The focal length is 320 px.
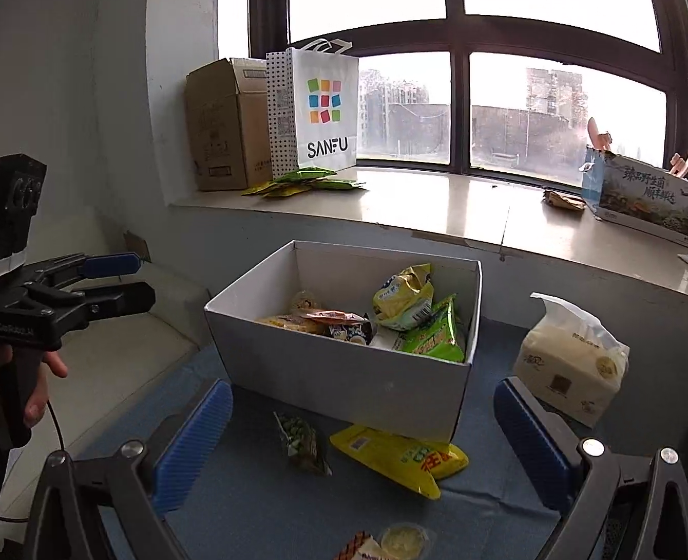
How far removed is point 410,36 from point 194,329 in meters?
1.15

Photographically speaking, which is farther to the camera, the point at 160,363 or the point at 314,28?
the point at 314,28

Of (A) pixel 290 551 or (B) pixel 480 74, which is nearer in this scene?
(A) pixel 290 551

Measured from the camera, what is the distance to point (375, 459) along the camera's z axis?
26.6 centimetres

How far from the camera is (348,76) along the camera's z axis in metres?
0.87

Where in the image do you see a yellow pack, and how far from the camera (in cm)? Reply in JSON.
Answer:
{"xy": [395, 458], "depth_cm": 26.0}

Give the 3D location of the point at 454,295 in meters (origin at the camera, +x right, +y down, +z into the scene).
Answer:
(0.142, 0.019, 0.388)

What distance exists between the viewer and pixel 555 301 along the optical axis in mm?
299

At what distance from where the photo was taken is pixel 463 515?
8.46 inches

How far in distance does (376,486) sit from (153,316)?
41.73 inches

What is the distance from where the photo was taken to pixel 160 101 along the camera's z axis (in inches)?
28.23

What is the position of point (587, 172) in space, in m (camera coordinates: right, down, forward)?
(0.640, -0.295, 0.617)

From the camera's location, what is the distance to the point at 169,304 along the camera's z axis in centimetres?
89.1

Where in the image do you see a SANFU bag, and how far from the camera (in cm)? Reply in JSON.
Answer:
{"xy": [322, 114], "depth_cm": 85.7}

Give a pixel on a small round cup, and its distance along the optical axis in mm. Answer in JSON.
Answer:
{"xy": [406, 541], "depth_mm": 196}

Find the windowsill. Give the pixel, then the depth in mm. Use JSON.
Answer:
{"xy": [442, 206], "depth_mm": 587}

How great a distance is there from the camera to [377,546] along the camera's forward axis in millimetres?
189

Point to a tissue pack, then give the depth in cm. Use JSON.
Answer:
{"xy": [570, 361], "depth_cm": 27.3}

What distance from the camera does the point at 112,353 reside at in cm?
82.9

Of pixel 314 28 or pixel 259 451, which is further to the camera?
pixel 314 28

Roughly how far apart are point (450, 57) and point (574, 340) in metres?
0.89

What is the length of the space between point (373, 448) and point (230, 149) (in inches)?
32.25

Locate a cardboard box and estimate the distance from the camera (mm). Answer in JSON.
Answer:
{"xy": [224, 124], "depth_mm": 762}
